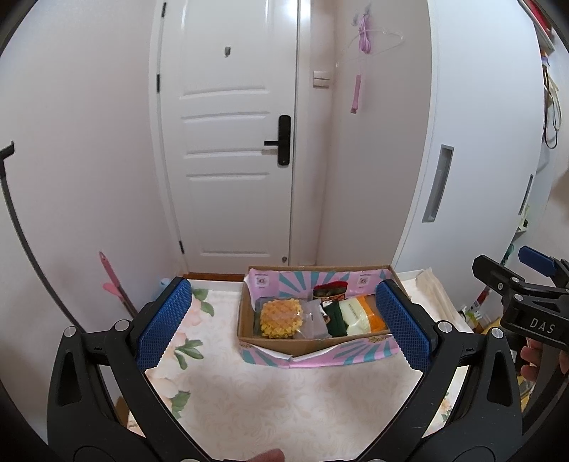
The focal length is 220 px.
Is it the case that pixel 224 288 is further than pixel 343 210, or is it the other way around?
pixel 343 210

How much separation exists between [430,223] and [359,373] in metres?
0.399

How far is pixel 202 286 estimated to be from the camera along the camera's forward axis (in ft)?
1.569

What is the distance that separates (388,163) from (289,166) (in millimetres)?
713

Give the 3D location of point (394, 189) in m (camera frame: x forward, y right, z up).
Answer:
(0.516, 0.284, 0.072)

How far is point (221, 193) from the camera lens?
124.1 centimetres

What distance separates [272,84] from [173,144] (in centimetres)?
63.2

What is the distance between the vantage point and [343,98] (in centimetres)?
84.0

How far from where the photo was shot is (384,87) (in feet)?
1.609

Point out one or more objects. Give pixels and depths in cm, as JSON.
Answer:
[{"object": "round yellow waffle snack", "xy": [281, 317], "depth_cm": 38.0}, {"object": "floral table cloth", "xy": [285, 402], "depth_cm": 27.1}]

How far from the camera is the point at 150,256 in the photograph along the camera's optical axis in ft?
3.516

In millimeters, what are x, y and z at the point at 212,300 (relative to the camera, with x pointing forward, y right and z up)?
(470, -170, -196)

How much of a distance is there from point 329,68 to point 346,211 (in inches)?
29.39

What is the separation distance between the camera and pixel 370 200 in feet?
2.182

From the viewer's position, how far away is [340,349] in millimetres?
306

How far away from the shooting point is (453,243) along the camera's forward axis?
0.531 metres

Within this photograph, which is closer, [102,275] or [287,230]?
[102,275]
